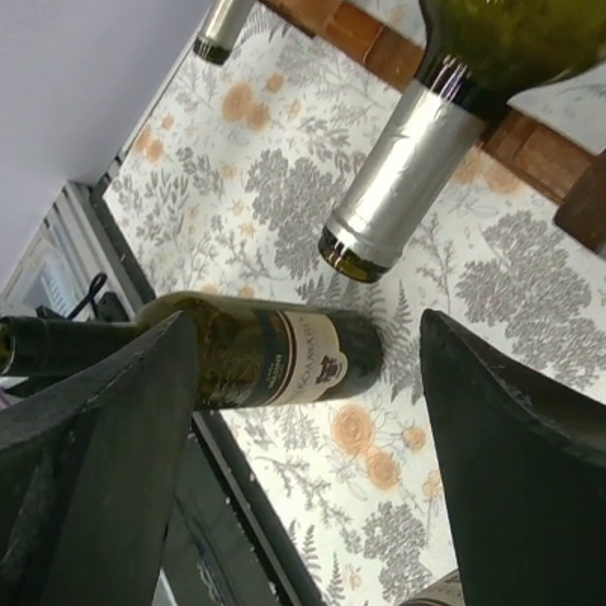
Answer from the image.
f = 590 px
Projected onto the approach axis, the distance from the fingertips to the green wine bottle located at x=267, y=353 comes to 10.9 centimetres.
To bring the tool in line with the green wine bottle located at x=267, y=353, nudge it left.
